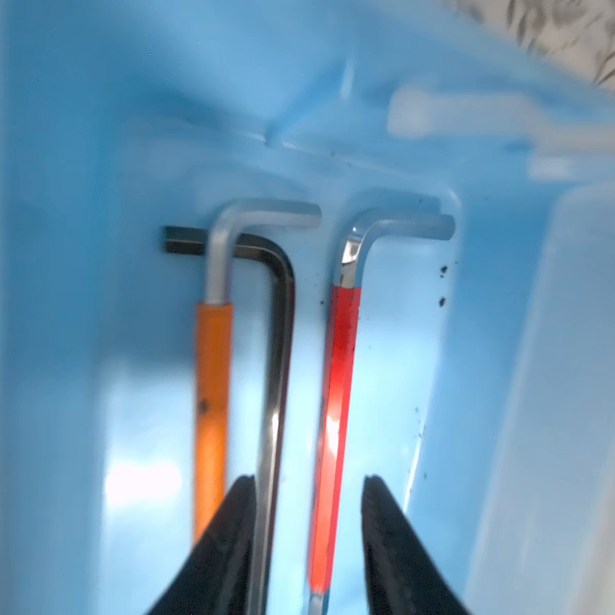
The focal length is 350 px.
Operator: If this image were split down the middle into two tiles, which tile would lack the orange-sleeved hex key seen at (x=213, y=373), left or right?
Robot: right
Operator: If the arm swaps the places of the red-sleeved hex key seen at (x=339, y=373) and the orange-sleeved hex key seen at (x=213, y=373), which way does the red-sleeved hex key seen at (x=339, y=373) travel in the image, right or left?
Robot: left
